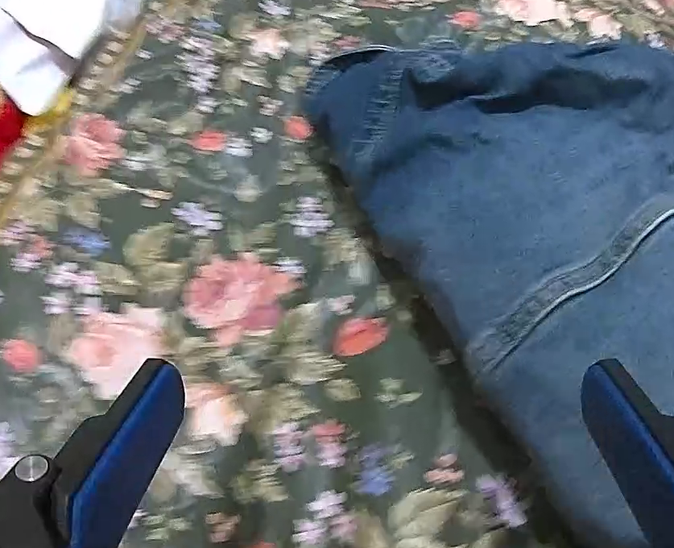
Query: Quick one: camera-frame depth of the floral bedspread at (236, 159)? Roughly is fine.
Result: 325 mm.
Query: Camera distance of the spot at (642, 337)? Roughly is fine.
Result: 159 mm.
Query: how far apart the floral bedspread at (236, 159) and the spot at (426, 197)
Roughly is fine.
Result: 149 mm.
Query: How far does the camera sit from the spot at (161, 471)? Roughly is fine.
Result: 218 mm.
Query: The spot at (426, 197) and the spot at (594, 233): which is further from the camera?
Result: The spot at (426, 197).
